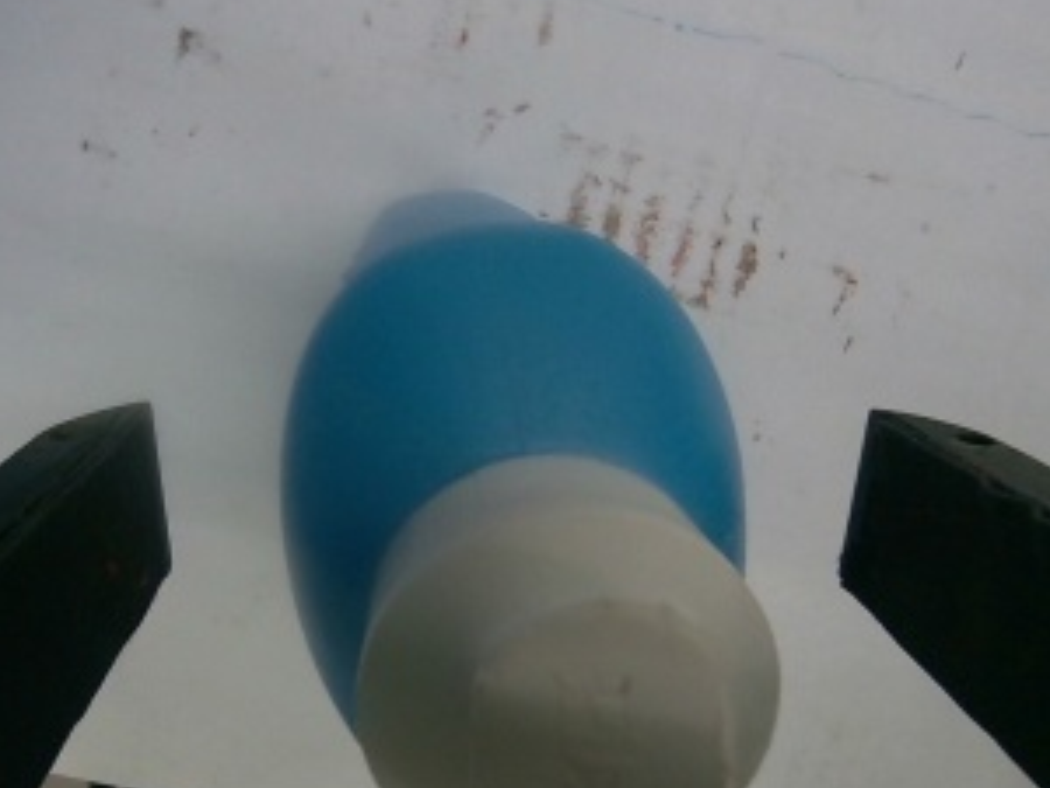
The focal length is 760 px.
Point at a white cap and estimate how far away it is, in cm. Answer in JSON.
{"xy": [568, 663], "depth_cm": 4.7}
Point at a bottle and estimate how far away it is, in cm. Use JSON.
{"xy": [537, 628], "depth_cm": 4.7}
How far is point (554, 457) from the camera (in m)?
0.067
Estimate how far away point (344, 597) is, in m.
0.075
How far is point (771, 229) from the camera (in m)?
0.235
